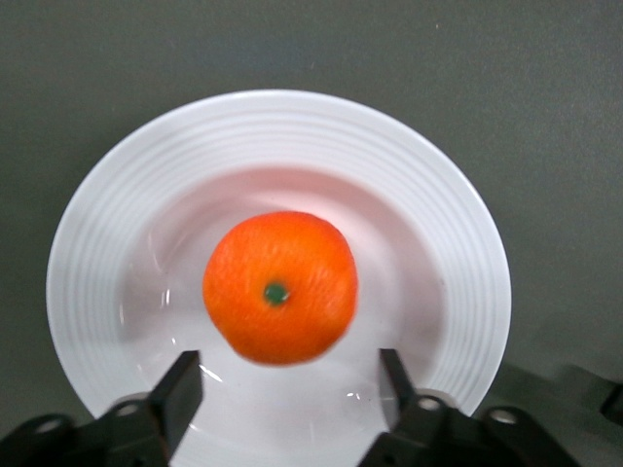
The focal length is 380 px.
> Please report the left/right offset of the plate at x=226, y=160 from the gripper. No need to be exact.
1 in to the left
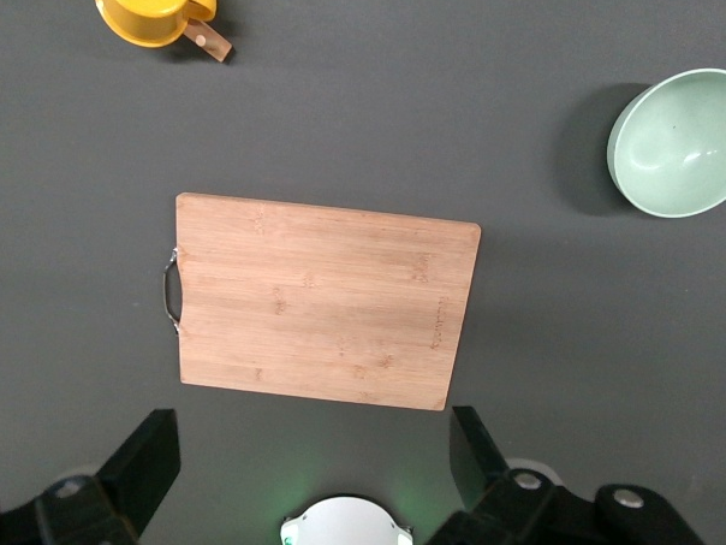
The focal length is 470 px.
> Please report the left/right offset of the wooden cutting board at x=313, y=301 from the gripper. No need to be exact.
1 in to the left
